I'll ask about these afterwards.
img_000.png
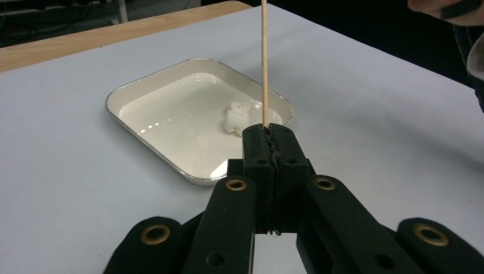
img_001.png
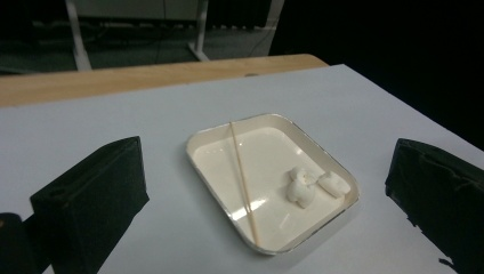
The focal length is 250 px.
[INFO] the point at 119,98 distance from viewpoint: 12.3 inches.
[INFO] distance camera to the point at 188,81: 16.5 inches.
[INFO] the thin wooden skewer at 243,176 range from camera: 10.4 inches.
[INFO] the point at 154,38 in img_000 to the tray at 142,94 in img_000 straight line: 5.9 inches.
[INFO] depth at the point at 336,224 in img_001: 9.7 inches.
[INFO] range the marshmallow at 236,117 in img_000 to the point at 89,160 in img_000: 5.3 inches.
